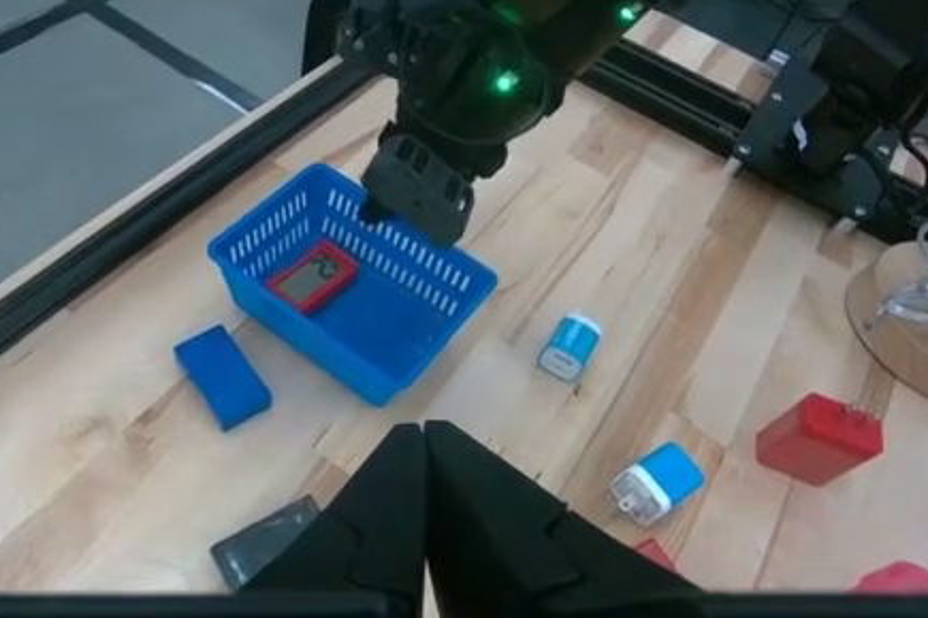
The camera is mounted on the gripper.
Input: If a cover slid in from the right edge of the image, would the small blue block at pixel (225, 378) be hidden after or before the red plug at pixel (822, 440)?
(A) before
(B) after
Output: (B) after
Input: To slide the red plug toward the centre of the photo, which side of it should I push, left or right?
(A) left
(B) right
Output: (B) right
